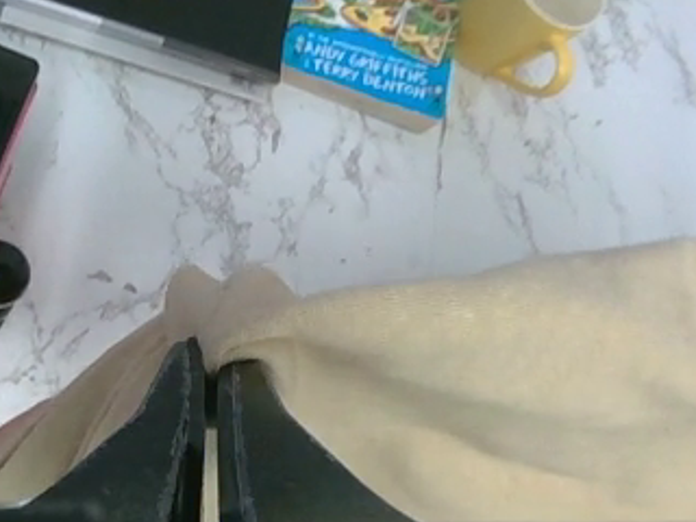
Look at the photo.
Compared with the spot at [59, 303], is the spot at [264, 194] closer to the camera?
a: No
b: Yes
a
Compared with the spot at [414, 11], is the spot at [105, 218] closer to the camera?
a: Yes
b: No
a
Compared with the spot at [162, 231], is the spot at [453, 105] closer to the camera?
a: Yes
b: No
b
